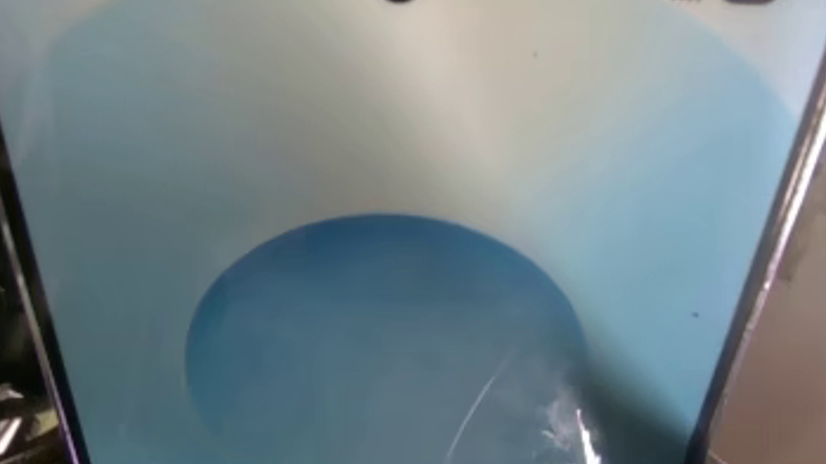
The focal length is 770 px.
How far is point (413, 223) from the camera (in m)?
0.072
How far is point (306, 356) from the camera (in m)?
0.081
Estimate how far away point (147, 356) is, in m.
0.081
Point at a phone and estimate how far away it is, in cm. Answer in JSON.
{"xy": [398, 138], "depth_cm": 6.8}
